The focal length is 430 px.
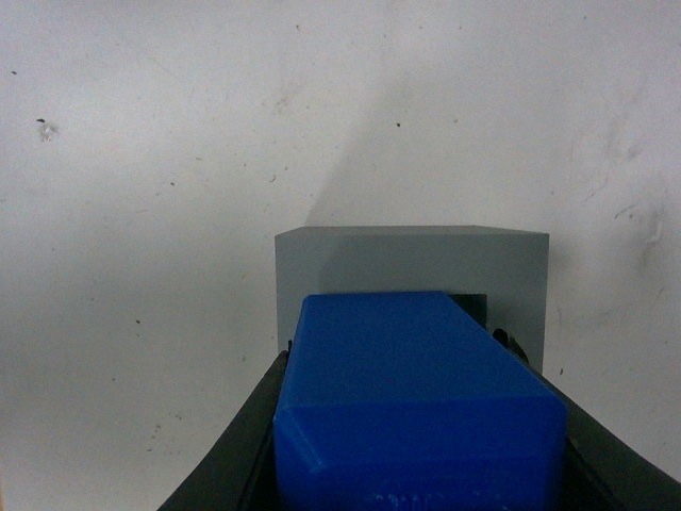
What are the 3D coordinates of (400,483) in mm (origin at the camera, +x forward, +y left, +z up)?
(61, -9, -32)

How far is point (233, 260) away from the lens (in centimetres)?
21.3

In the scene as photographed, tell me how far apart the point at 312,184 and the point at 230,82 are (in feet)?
0.206

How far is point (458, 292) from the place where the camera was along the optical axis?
137 millimetres

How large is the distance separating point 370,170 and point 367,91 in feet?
0.127

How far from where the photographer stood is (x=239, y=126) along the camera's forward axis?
0.206m

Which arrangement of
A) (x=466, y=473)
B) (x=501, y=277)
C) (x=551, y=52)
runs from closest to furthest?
1. (x=466, y=473)
2. (x=501, y=277)
3. (x=551, y=52)

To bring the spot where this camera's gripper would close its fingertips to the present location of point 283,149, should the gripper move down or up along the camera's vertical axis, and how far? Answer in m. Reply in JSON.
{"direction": "up", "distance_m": 0.077}

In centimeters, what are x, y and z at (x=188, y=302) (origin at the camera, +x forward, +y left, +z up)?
(21.5, 7.7, -2.1)

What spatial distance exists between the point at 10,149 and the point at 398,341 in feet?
0.726

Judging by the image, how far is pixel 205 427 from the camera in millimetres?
222

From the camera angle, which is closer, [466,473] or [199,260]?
[466,473]

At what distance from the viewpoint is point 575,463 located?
65 millimetres

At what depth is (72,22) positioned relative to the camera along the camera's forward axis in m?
0.201

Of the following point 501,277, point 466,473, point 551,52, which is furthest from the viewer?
point 551,52

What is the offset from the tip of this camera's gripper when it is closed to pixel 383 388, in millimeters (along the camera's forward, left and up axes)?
(-32, 1, 2)

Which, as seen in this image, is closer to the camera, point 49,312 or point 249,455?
point 249,455

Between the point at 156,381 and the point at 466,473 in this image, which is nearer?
the point at 466,473

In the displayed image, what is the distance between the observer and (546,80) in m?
0.206

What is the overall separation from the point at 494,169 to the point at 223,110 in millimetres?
136

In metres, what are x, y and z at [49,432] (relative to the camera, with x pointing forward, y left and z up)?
(0.220, 0.153, -0.090)

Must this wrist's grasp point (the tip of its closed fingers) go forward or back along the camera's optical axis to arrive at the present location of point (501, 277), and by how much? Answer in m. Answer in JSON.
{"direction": "forward", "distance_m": 0.036}

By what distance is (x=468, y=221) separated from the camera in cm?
21.2

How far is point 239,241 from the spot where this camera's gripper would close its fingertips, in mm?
130

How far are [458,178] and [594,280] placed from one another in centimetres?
9.0

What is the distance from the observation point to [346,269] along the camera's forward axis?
0.452 ft

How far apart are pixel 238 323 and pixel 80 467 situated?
0.116 meters
